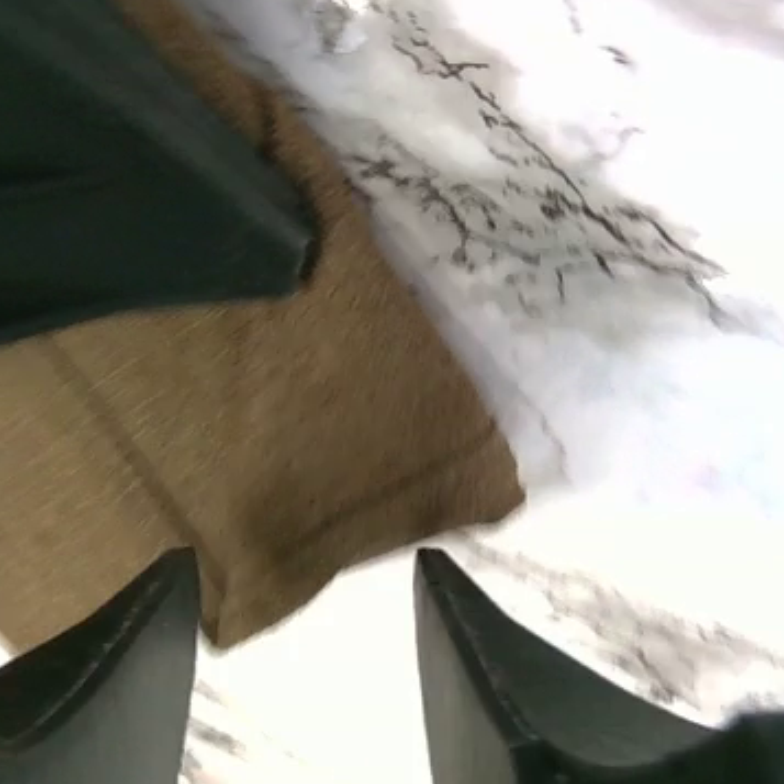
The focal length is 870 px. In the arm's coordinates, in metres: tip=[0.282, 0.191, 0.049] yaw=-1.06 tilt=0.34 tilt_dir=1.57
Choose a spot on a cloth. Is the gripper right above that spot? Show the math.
Cloth: pixel (301, 438)
Where the gripper would land: (330, 511)
Offset right in the image ~ -0.007 m
Offset up in the image ~ 0.013 m
Image right, in the arm's axes = (cos(yaw), sin(yaw)) = (cos(-1.06), sin(-1.06)) = (0.489, -0.872)
Image up, in the arm's axes = (-sin(yaw), cos(yaw)) = (0.872, 0.489)
Move = offset right * image right + offset up * image up = -0.007 * (0.489, -0.872) + 0.013 * (0.872, 0.489) = (0.008, 0.012) m
Goal = tip + move = (0.282, 0.191) + (0.008, 0.012) = (0.290, 0.203) m
Length of the move = sqrt(0.008**2 + 0.012**2) = 0.014 m
Lined up (within 0.02 m)? 0.014 < 0.02, so yes
